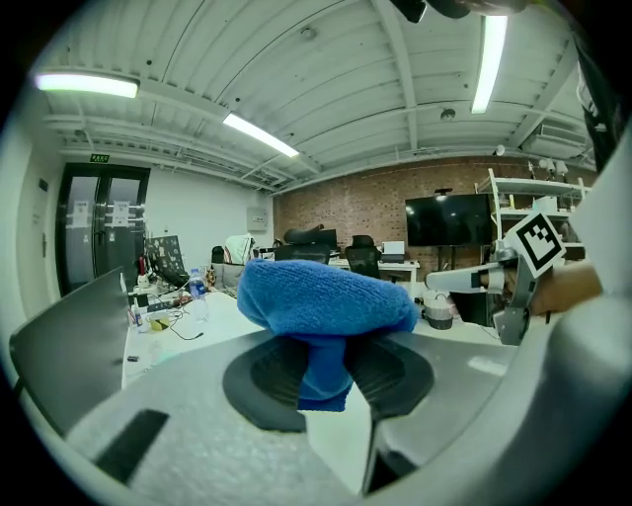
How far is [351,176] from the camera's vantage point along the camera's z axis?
9.473 feet

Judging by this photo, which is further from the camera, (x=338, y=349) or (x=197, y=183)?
(x=197, y=183)

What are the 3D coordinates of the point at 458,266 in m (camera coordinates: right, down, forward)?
(2.227, 0.267, 1.900)

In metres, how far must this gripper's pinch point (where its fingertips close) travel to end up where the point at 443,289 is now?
0.153

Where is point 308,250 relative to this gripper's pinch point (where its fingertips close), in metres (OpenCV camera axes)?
(-0.091, -0.049, 0.930)

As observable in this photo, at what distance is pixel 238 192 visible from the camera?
10.712ft

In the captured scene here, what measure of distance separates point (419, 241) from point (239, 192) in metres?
3.909

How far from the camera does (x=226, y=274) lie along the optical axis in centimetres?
170.9

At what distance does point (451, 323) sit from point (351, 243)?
214.2cm

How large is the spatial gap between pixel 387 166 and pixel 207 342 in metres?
3.286

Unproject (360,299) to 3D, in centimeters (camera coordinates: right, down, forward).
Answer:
(1.9, 2.3, 6.7)

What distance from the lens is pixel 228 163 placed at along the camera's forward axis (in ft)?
8.438

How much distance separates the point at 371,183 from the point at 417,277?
192.1cm

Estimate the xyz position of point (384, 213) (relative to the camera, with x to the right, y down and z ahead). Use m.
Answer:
(1.177, -0.660, 2.588)

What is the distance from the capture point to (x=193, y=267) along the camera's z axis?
2449 mm

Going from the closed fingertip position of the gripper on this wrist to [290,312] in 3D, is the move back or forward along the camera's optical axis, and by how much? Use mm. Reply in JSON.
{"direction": "back", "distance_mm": 42}

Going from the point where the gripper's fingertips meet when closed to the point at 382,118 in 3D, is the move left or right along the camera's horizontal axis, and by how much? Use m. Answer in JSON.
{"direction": "right", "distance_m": 0.902}

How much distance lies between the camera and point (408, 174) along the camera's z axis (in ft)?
7.570

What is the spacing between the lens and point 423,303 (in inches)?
83.92

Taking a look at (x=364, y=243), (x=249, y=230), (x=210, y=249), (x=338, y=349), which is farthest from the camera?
(x=249, y=230)

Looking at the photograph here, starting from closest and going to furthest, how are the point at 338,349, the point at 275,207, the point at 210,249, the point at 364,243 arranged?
the point at 338,349 < the point at 364,243 < the point at 210,249 < the point at 275,207

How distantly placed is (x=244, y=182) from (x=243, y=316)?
3.406 metres

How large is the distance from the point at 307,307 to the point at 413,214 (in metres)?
2.419

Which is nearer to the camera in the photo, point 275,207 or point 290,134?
point 290,134

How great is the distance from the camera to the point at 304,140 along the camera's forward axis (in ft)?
7.358

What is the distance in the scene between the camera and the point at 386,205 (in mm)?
2556

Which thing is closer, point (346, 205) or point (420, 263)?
point (420, 263)
